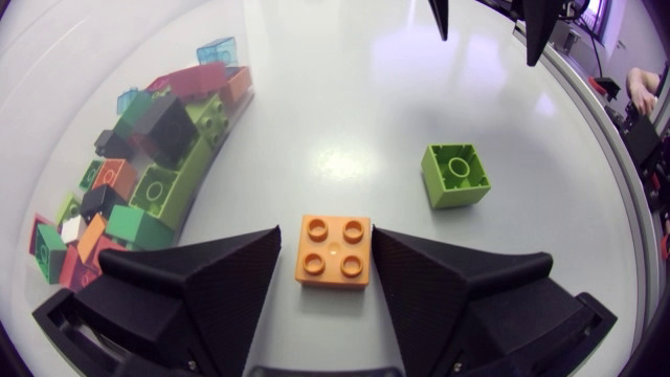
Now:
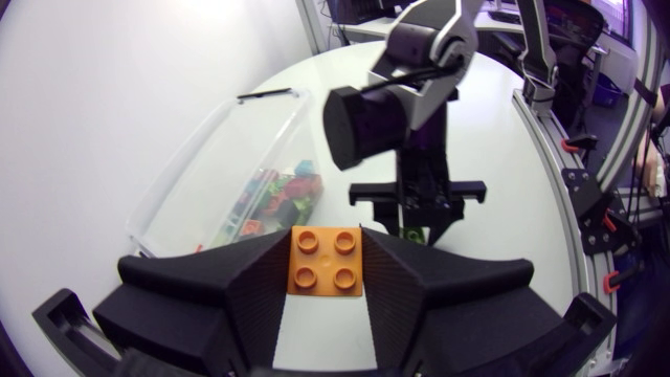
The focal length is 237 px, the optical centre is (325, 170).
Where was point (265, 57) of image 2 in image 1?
out of view
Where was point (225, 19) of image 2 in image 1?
out of view
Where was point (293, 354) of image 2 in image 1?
out of view
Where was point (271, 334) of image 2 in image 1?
on the gripper
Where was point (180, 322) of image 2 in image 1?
on the gripper
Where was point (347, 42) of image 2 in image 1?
out of view
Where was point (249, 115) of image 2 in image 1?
out of view
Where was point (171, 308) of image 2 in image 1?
on the gripper
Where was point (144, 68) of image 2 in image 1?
out of view
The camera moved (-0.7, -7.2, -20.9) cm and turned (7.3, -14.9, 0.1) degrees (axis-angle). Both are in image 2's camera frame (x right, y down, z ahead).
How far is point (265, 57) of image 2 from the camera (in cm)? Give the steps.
Match in image 1: out of view, so can't triangulate
Depth by eye ≈ 98.6 cm
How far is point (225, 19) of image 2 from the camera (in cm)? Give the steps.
Match in image 1: out of view, so can't triangulate
Depth by eye ≈ 72.0 cm
